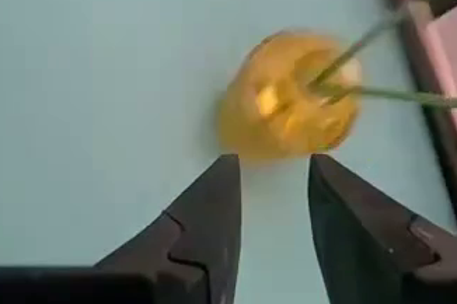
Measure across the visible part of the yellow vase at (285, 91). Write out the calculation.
Physical size ≈ 7.3 cm
Endpoints: (278, 34), (293, 156)
Size in pixels = √((293 - 278)² + (156 - 34)²) = 123 px
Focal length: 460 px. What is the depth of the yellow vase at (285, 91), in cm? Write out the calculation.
Distance from the camera = focal length × physical size / size in pixels = 460 × 7.3 / 123 = 27.3 cm
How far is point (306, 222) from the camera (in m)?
0.311
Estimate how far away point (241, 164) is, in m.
0.308
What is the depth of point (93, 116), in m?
0.285
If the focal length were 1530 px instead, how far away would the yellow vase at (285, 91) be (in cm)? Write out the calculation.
Distance from the camera = focal length × physical size / size in pixels = 1530 × 7.3 / 123 = 90.8 cm
